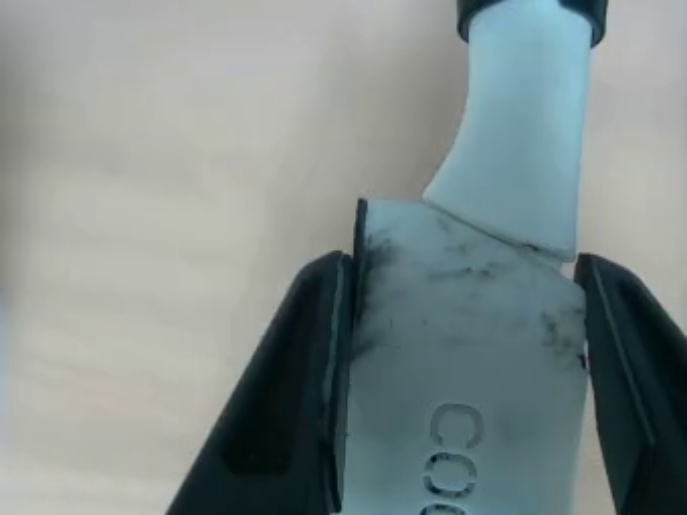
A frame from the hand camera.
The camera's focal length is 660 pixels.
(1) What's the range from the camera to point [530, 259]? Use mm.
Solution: 124mm
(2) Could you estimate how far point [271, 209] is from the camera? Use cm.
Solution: 35.2cm
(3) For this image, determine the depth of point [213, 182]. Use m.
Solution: 0.364m
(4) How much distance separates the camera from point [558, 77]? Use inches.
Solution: 5.0in
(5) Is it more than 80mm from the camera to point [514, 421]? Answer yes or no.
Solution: yes
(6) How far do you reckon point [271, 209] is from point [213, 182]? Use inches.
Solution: 1.5in
